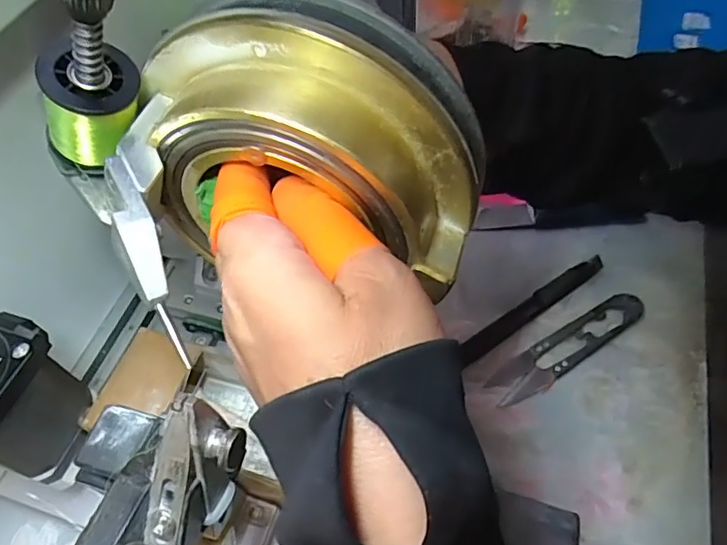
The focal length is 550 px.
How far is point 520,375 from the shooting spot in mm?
299

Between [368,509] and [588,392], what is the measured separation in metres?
0.21

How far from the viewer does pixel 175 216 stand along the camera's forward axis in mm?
198

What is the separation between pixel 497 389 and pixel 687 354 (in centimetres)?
10.8

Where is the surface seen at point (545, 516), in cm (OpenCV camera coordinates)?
(8.5, 11.5, 25.5)

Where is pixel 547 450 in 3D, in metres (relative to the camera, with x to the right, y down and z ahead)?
(0.093, 0.090, 0.277)

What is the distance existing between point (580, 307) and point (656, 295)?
0.05 metres

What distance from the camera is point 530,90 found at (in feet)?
0.75

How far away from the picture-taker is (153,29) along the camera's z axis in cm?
18.7

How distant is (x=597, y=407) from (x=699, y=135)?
0.481ft

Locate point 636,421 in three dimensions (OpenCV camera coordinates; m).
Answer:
(0.141, 0.077, 0.281)

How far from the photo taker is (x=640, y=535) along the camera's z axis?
0.25 meters

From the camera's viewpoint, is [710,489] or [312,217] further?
[710,489]

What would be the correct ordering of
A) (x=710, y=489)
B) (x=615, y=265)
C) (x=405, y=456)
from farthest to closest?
(x=615, y=265) → (x=710, y=489) → (x=405, y=456)

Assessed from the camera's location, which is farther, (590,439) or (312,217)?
(590,439)

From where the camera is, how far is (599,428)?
0.922 feet

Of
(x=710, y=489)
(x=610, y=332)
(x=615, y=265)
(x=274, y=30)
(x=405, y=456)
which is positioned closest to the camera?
(x=405, y=456)

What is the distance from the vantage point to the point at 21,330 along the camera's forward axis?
213 mm

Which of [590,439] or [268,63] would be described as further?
[590,439]

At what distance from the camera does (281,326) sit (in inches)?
5.18

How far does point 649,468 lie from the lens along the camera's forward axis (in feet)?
0.88

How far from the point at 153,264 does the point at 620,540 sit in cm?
23.8

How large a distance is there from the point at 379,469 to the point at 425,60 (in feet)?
0.37
